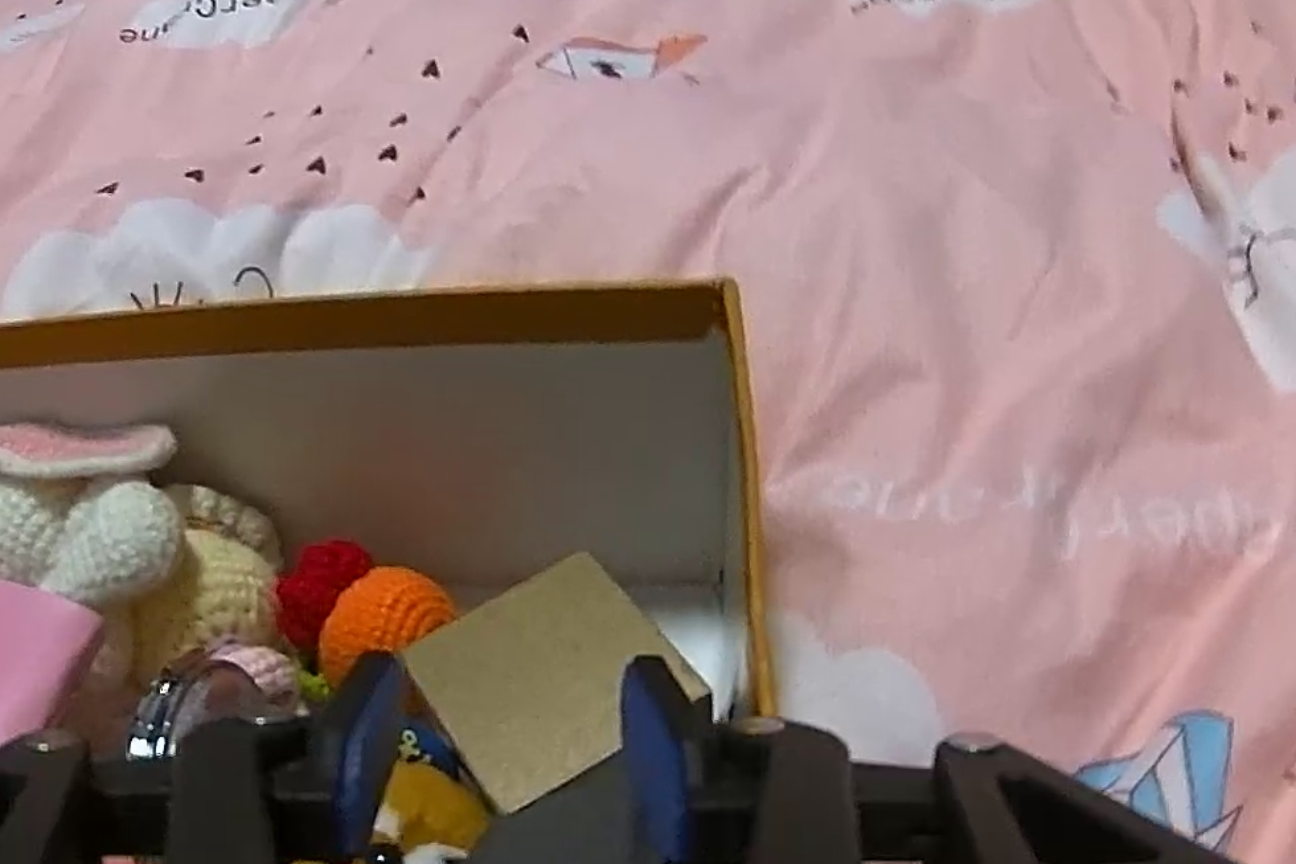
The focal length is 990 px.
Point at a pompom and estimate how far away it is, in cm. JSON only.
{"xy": [306, 593], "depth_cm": 27.1}
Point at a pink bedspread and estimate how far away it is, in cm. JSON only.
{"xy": [1159, 253], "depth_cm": 31.1}
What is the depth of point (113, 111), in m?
0.607
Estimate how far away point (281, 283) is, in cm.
44.2
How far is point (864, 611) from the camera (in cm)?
23.5
